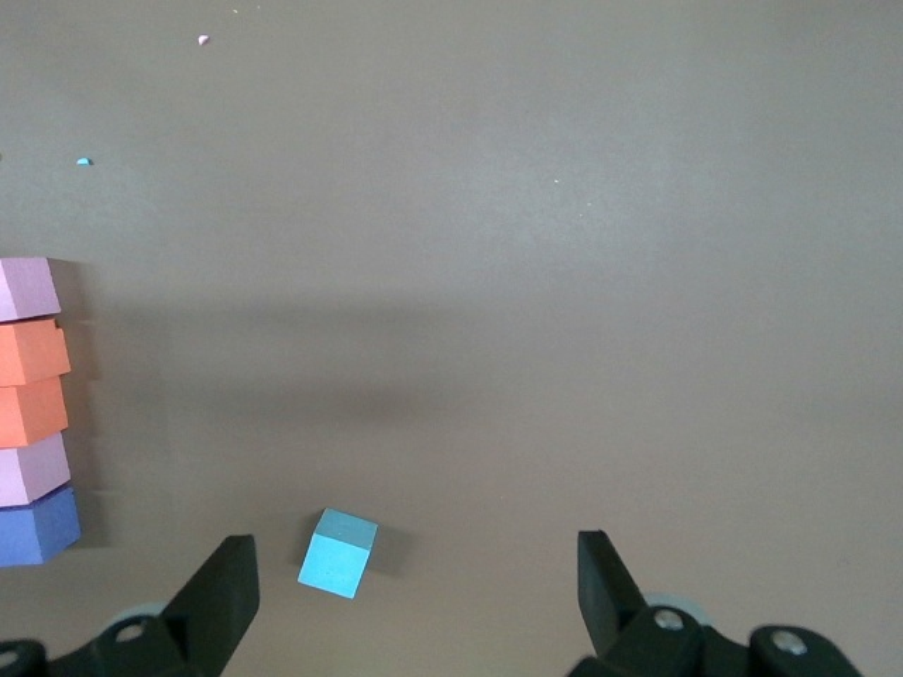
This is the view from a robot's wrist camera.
How much should the hand move up or down, in its own frame, to line up with the light-blue cube seen at <343, 539>? Use inches. Just the number. Use signs: + is up. Answer: -7.6
For alignment with the light-blue cube seen at <343, 539>, is a rightward move of the end effector required? Answer: nope
Advance the TCP 30 inches along its approach direction: would it remain short of the light-blue cube seen at <343, 539>? Answer: nope
